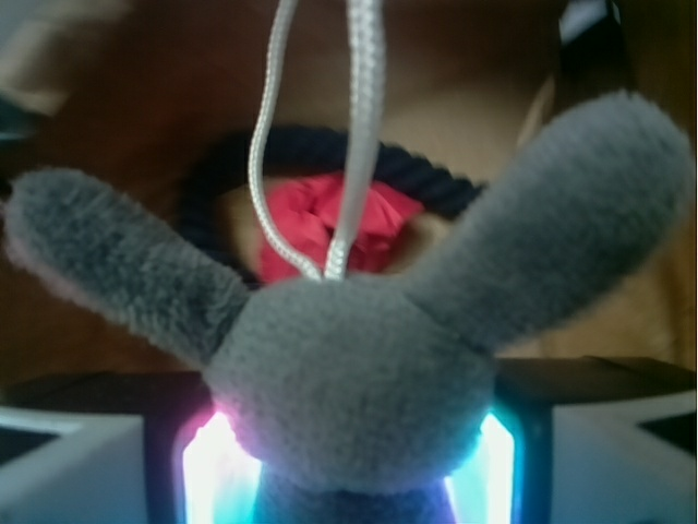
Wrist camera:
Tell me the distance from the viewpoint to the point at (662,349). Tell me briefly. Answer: Approximately 5.0in.
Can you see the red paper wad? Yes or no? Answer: Yes.
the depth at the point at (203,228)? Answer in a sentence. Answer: The camera is 6.3in from the point at (203,228).
